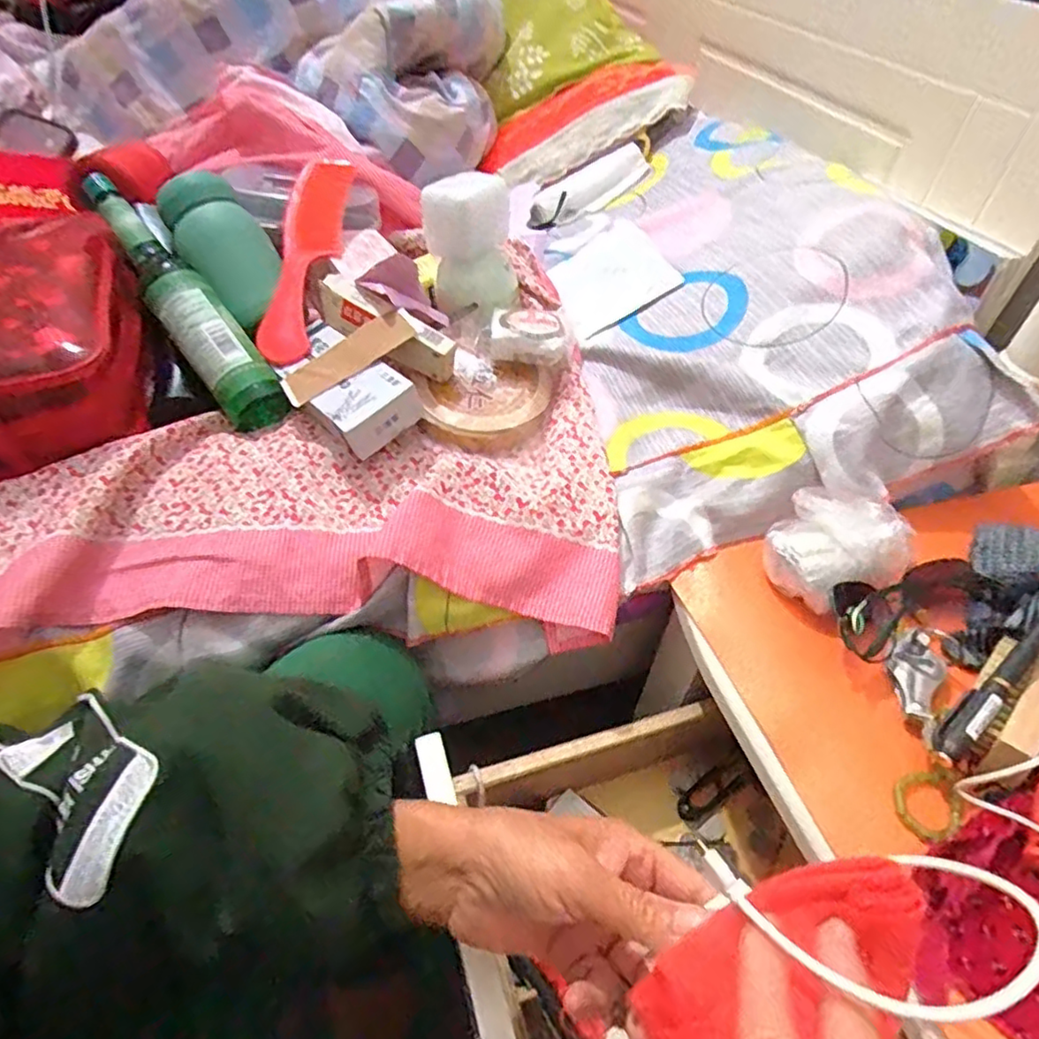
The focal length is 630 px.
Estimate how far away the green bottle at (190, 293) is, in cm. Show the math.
Opposite edges: (90, 171), (273, 426)
True span ≈ 24.7 cm
Apparent span = sqrt((273 - 90)^2 + (426 - 171)^2) = 314 px
Distance from the camera = focal length * true span / apparent span = 630 * 24.7 / 314 = 49.6 cm
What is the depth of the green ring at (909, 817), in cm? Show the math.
Opposite edges: (912, 773), (940, 841)
True span ≈ 4.0 cm
Apparent span = sqrt((940 - 912)^2 + (841 - 773)^2) = 74 px
Distance from the camera = focal length * true span / apparent span = 630 * 4.0 / 74 = 34.1 cm
